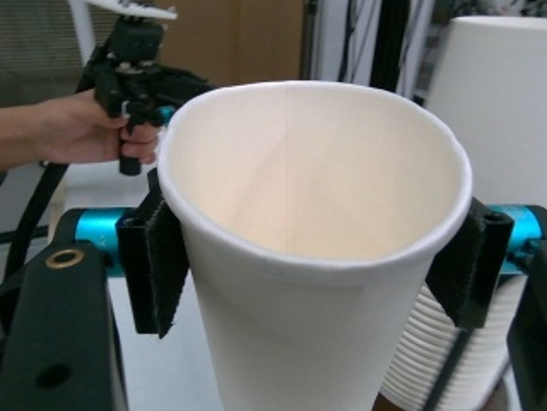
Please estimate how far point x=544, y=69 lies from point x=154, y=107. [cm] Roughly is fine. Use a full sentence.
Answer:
The actual distance between point x=544, y=69 and point x=154, y=107 is close to 25 cm.
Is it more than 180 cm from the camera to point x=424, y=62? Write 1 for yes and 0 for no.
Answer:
1
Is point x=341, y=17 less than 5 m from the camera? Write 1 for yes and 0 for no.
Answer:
1
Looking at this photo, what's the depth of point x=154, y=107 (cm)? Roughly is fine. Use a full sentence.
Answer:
The depth of point x=154, y=107 is 29 cm.
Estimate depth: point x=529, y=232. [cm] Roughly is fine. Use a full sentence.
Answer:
The z-distance from the camera to point x=529, y=232 is 8 cm.
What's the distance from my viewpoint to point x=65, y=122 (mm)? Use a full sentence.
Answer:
Point x=65, y=122 has a depth from the camera of 342 mm.
